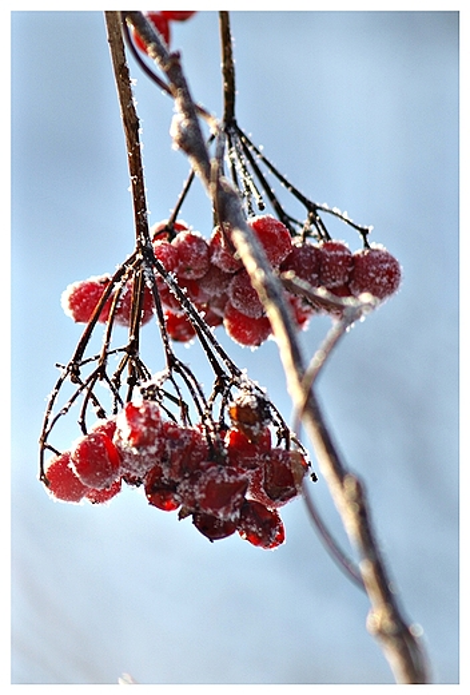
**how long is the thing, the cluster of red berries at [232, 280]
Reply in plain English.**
6 cm or so.

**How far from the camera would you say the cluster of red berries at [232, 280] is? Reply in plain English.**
Close to 21 cm.

